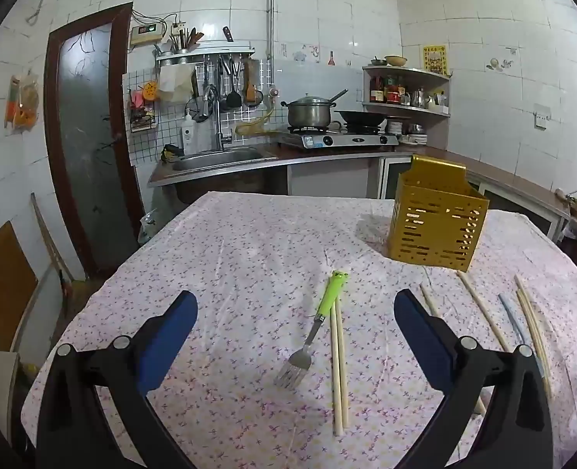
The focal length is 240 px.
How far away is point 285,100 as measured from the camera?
1447 millimetres

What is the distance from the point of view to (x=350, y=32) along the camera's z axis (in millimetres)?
1363

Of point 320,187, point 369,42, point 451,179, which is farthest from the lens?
point 369,42

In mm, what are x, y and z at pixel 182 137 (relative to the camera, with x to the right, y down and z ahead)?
(-663, -595, 1292)

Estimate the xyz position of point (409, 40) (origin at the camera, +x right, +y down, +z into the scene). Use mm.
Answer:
(1133, -1827, 1466)

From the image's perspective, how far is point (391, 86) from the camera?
60.17 inches

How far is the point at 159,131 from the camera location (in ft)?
3.983

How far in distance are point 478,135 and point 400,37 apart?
4.048 ft

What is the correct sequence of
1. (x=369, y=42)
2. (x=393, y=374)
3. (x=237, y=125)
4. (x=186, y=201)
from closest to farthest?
1. (x=393, y=374)
2. (x=186, y=201)
3. (x=237, y=125)
4. (x=369, y=42)

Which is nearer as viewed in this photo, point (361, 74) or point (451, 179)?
point (451, 179)

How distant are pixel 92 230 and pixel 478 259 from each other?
6.449 ft

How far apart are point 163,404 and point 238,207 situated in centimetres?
45.8

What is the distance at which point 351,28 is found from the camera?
4.421ft

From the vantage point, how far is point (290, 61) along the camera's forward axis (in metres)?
1.329

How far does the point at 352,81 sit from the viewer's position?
5.215ft

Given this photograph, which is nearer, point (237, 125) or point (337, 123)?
point (237, 125)

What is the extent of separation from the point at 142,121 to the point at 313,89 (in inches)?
46.29

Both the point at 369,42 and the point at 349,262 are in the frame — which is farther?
the point at 369,42

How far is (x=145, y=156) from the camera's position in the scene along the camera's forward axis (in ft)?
4.068

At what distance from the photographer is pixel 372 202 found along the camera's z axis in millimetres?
584

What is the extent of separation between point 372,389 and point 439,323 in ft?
0.535

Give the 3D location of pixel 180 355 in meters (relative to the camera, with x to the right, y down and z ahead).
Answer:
(-0.120, 0.134, 0.220)

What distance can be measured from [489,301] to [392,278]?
0.562 feet
